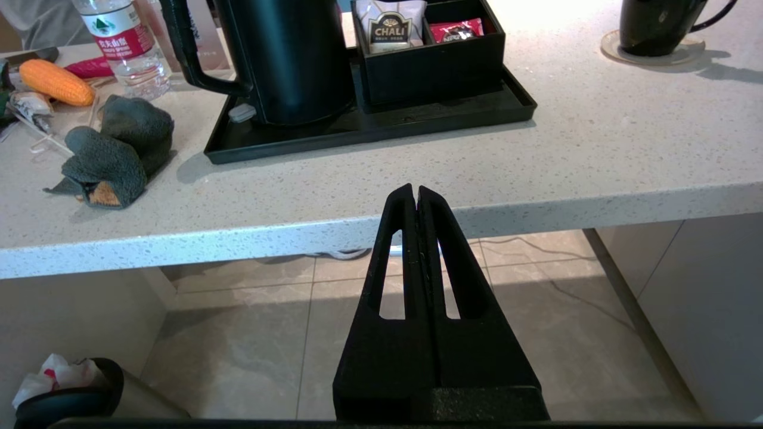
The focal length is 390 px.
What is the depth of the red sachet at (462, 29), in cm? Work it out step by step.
Real size ~ 6.3 cm
Endpoints: (433, 33), (482, 27)
Apparent size = sqrt((482 - 433)**2 + (33 - 27)**2) = 49 px
Distance = focal length * real size / apparent size = 390 * 6.3 / 49 = 50.1 cm
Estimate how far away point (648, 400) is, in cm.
102.6
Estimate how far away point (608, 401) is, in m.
1.03
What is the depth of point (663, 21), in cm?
47.0
